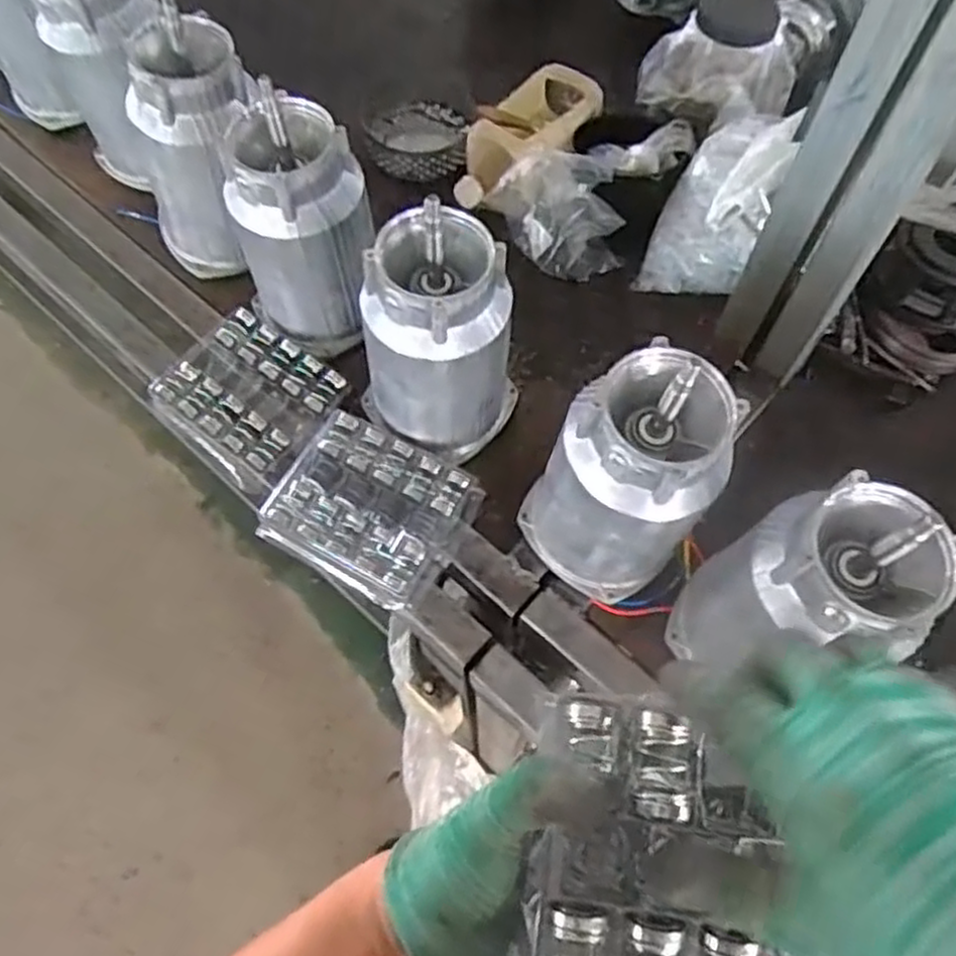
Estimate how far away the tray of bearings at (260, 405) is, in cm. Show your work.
Edge pixels: (185, 352), (304, 447)
Physical size ≈ 14.8 cm
Apparent size = √((304 - 185)² + (447 - 352)²) = 152 px
Focal length ≈ 740 px
Depth = focal length · physical size / apparent size = 740 · 14.8 / 152 = 72.1 cm
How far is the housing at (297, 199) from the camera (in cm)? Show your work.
Edge pixels: (257, 80), (348, 349)
Physical size ≈ 25.9 cm
Apparent size = √((348 - 257)² + (349 - 80)²) = 284 px
Depth = focal length · physical size / apparent size = 740 · 25.9 / 284 = 67.5 cm
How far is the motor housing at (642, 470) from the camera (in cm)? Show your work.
Edge pixels: (710, 362), (549, 570)
Physical size ≈ 20.3 cm
Apparent size = √((710 - 549)² + (570 - 362)²) = 263 px
Depth = focal length · physical size / apparent size = 740 · 20.3 / 263 = 57.1 cm
